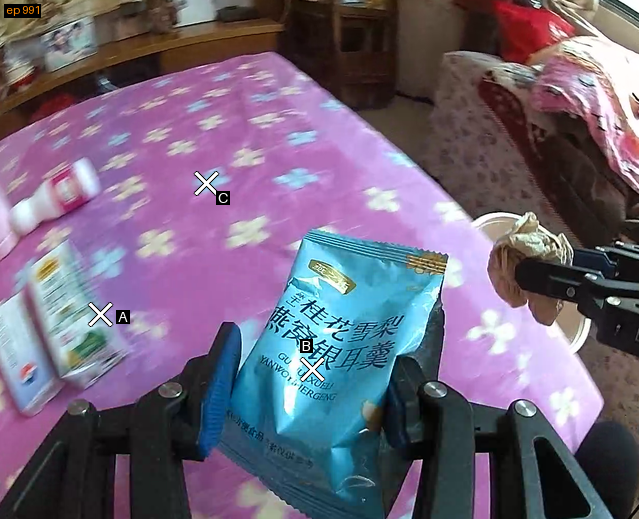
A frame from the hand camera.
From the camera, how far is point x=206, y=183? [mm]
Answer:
About 322 millimeters
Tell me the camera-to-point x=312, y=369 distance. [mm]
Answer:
About 93 millimeters
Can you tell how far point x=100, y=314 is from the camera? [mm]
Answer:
About 181 millimeters
